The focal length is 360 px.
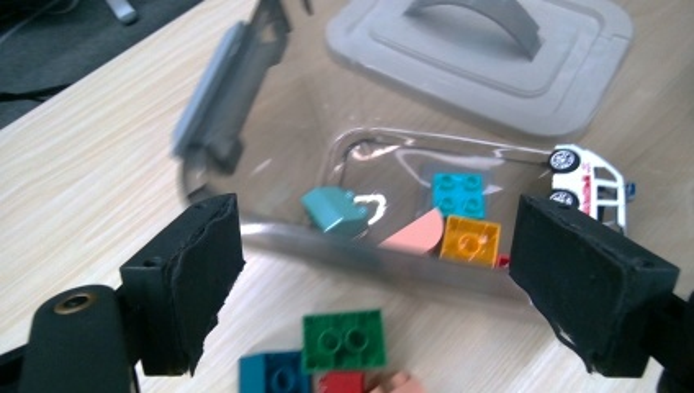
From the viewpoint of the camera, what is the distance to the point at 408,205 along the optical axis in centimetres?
26.2

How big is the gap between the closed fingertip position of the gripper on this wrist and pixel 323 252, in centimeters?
2.3

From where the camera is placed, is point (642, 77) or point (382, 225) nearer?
point (382, 225)

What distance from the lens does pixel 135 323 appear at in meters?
0.064

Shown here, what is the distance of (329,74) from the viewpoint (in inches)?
12.93

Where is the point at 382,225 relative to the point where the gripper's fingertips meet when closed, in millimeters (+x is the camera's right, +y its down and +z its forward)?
(16, 13, 145)

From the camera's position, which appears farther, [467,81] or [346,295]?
[467,81]

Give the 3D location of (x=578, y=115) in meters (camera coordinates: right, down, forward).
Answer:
(0.177, -0.062, 0.269)

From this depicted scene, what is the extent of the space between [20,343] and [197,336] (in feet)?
0.925

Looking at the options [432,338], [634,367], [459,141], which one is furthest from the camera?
[459,141]

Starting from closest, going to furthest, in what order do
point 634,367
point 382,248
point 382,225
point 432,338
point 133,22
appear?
point 634,367
point 382,248
point 432,338
point 382,225
point 133,22

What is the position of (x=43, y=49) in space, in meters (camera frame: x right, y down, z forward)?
(-1.218, -0.589, 1.416)

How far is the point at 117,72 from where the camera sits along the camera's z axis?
366mm

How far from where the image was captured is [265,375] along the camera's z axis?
19.9cm

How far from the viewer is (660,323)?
2.42 inches

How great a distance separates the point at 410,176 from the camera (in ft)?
0.894

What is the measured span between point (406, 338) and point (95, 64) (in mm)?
1609

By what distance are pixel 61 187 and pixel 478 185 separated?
1.135 feet

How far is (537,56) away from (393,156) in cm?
15.1

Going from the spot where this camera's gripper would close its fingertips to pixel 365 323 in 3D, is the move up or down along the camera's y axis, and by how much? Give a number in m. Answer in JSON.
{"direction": "down", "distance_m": 0.068}

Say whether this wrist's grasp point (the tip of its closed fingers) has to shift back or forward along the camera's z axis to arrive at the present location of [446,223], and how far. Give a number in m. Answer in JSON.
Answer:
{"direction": "forward", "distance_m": 0.117}

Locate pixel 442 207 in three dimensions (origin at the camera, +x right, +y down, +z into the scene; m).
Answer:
(0.062, 0.007, 0.232)

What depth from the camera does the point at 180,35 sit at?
37.9cm

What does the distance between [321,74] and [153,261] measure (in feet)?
0.963

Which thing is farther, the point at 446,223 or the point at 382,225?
the point at 382,225

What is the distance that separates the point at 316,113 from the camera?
0.256 meters
